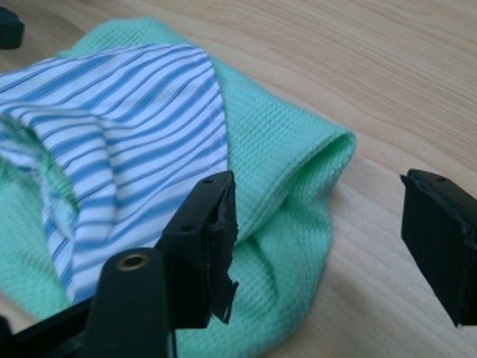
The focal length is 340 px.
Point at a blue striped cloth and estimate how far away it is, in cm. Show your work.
Location: (117, 109)
Opposite edges: (38, 183), (215, 77)
Span in the image = √((215 - 38)² + (183 - 77)²) = 206 px
True span ≈ 8.4 cm
Distance = focal length · true span / span in the image = 340 · 8.4 / 206 = 13.9 cm
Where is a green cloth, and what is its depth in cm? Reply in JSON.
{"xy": [290, 150], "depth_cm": 13.3}
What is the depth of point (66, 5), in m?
0.23
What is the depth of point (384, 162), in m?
0.16
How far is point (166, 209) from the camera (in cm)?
11.6
